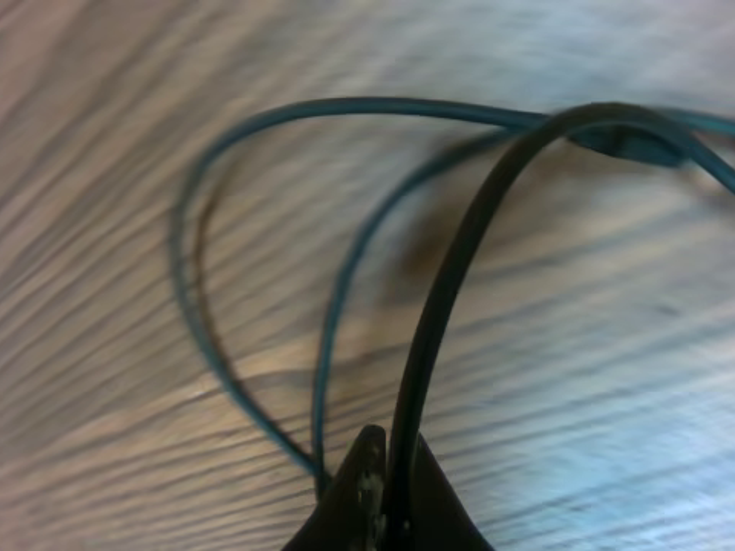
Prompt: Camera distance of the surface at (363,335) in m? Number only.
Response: 0.145

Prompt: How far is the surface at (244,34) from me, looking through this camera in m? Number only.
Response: 0.135

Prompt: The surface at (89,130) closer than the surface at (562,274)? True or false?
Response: False

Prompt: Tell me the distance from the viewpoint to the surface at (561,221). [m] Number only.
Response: 0.124

